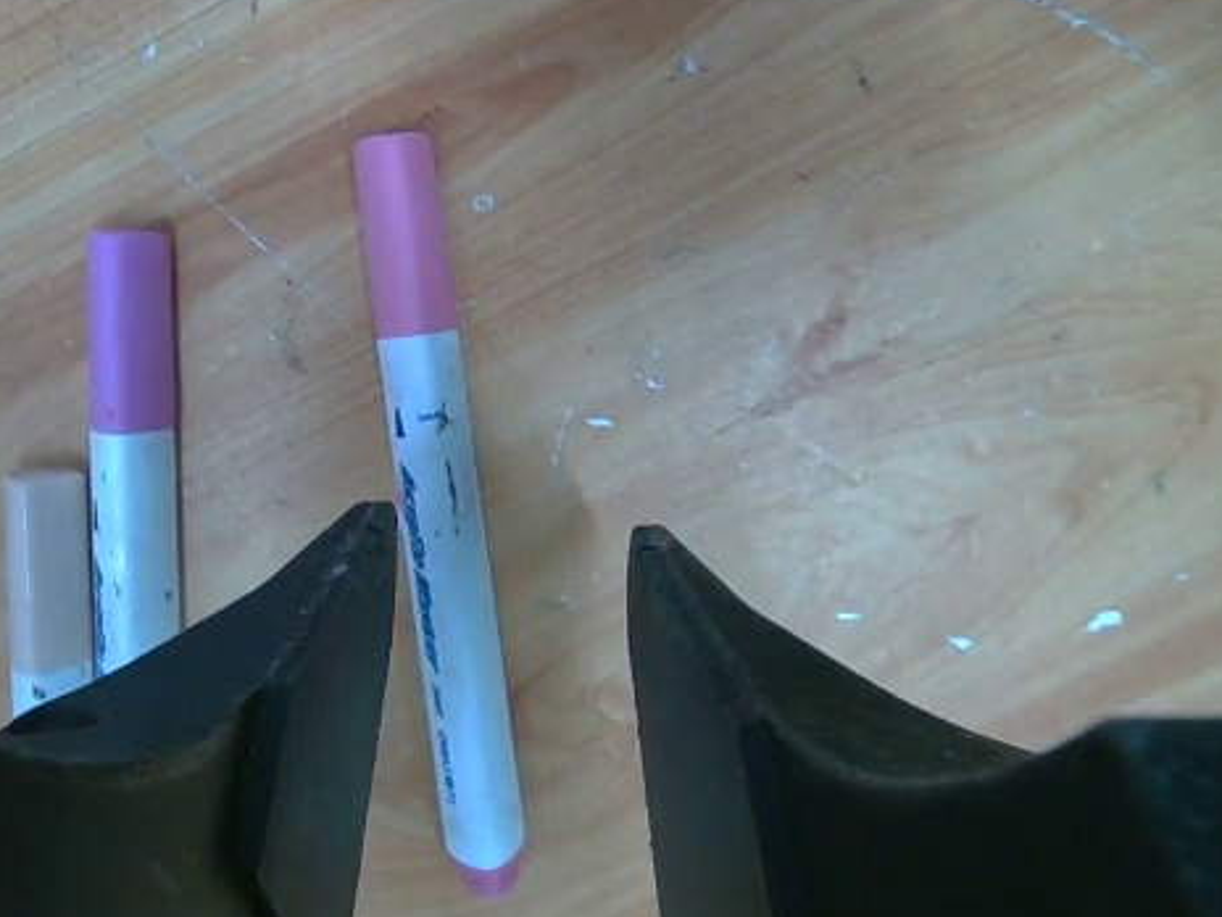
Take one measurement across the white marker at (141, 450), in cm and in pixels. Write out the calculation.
Actual size ~ 1.2 cm
Edges: (89, 452), (174, 450)
Size in the image = sqrt((174 - 89)**2 + (452 - 450)**2) = 85 px
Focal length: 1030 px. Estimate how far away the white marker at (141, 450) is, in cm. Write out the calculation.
Depth = focal length * actual size / size in the image = 1030 * 1.2 / 85 = 14.5 cm
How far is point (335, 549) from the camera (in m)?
0.126
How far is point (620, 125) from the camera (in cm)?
16.4
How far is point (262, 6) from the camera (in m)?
0.159
